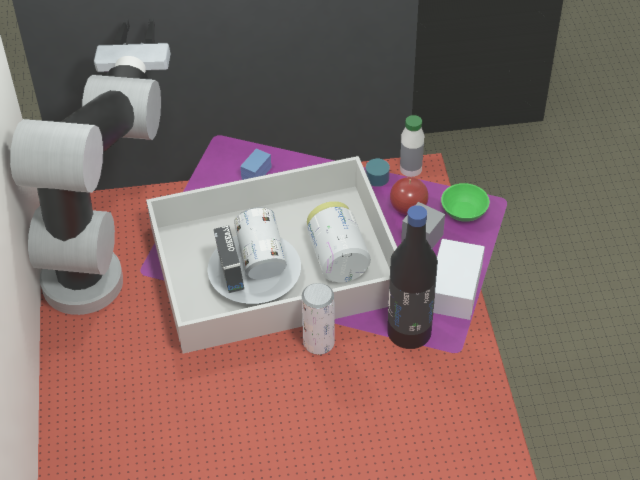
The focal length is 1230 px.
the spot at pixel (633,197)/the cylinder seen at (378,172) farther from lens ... the spot at pixel (633,197)
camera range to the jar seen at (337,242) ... 2.13m
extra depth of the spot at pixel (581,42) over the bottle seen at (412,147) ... 1.60m
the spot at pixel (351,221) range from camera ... 2.17m
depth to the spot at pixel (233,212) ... 2.29m
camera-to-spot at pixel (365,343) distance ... 2.09m
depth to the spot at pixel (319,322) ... 2.01m
